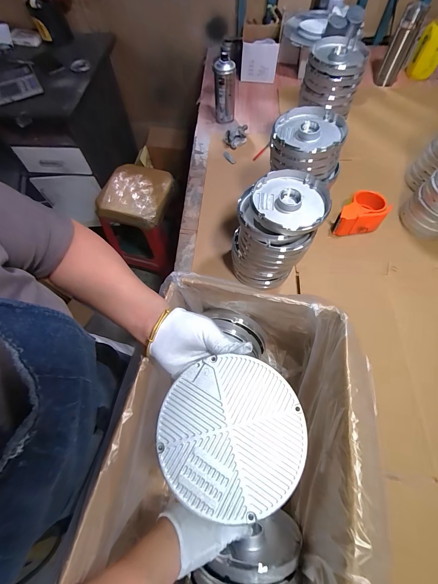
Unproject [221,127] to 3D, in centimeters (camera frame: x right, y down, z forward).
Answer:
(0.9, -53.7, 85.3)

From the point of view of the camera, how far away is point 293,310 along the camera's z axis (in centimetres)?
38.4

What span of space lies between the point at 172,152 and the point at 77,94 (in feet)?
1.65

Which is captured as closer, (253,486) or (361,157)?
(253,486)

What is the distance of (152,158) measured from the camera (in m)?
1.37

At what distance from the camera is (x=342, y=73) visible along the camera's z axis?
0.59m

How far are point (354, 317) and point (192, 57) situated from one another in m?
1.22

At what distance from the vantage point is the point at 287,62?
0.96 meters

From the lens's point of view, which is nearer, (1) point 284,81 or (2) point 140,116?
(1) point 284,81

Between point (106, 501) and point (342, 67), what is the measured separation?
0.90m

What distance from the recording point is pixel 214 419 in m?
0.25

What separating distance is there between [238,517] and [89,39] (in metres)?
1.57

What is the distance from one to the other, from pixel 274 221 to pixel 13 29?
1.35m

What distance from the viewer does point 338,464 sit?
30.3 centimetres

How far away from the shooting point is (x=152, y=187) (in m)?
1.04

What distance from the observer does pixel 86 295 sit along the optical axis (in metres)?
0.34

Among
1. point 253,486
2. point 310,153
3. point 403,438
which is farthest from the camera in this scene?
point 403,438

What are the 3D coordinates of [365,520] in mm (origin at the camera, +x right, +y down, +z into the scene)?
(148, 231, 265)

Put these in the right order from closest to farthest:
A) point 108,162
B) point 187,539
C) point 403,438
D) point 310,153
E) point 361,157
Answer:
point 187,539, point 310,153, point 403,438, point 361,157, point 108,162

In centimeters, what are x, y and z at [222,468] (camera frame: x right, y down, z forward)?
(0.3, 15.8, 23.4)

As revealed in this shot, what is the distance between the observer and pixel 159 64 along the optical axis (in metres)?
1.14

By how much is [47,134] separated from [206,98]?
1.964 feet

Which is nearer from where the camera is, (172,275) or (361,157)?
(172,275)
